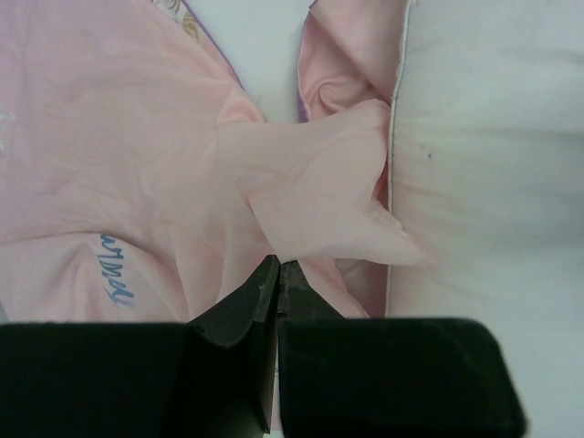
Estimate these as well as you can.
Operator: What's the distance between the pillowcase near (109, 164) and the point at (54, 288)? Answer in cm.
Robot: 15.1 centimeters.
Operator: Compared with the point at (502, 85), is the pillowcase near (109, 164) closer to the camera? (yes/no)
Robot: No.
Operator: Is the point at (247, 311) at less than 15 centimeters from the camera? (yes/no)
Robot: Yes.
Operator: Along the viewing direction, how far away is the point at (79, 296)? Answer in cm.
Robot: 36.9 centimeters.
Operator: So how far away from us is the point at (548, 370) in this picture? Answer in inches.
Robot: 6.7 inches.
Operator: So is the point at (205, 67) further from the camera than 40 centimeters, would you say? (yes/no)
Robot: No.
